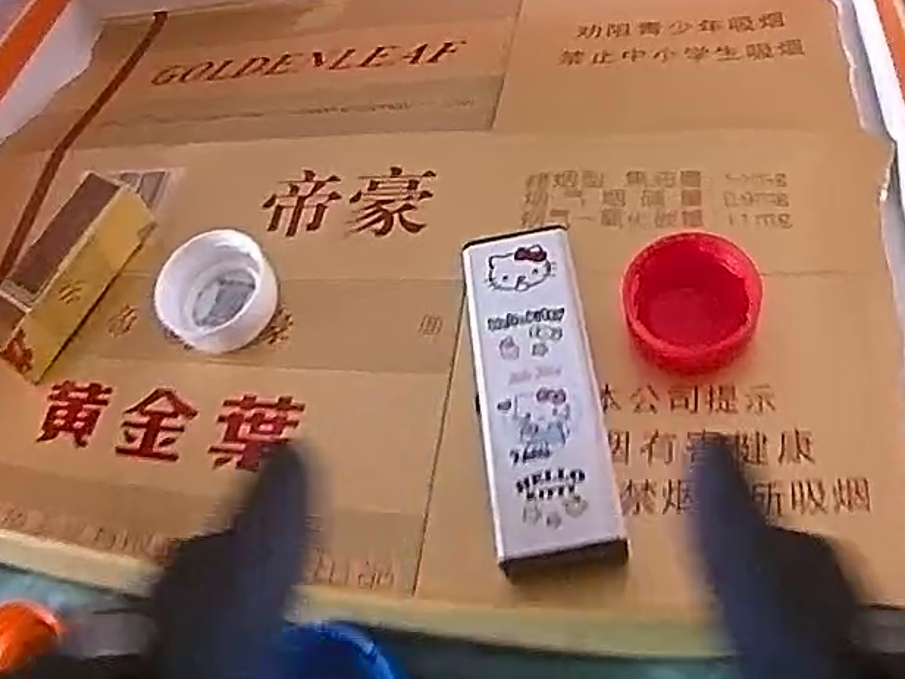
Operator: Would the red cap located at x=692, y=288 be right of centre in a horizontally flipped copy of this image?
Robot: No
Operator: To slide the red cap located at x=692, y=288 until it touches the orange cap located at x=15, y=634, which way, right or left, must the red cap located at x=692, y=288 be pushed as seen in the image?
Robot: Left
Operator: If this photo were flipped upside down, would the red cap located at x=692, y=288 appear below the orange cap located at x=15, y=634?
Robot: Yes
